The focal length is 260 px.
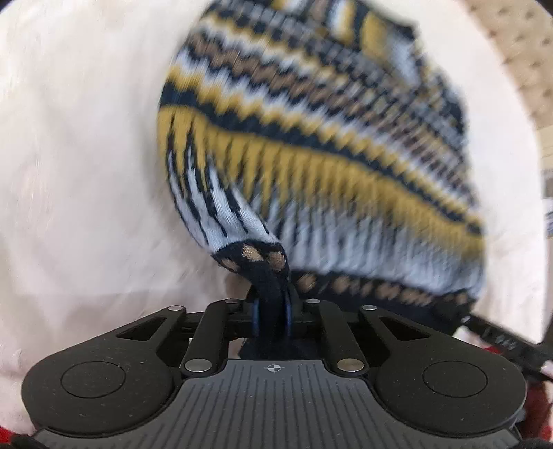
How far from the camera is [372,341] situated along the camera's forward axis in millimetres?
77

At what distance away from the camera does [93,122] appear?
0.388 ft

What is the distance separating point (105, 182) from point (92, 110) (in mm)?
51

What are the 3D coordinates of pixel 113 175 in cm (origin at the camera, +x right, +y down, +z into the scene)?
(-9.2, -3.2, 12.4)

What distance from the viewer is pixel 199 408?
0.150 ft

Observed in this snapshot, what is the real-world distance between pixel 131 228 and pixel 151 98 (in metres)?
0.083

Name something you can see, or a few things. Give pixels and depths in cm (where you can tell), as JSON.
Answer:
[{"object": "small knit sweater", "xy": [311, 138]}, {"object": "white fluffy cover", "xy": [76, 155], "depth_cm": 11.4}]

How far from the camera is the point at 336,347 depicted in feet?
0.224

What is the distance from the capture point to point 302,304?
10.7cm

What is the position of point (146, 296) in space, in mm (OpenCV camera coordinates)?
(-77, 39, 140)

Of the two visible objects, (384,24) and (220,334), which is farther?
(384,24)

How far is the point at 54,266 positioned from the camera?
11.1cm

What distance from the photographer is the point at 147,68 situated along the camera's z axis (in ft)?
0.440

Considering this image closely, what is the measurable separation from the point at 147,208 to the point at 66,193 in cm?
5.3

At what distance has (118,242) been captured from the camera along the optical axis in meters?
0.128

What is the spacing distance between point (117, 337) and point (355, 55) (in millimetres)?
298

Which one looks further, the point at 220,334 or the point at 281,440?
the point at 220,334
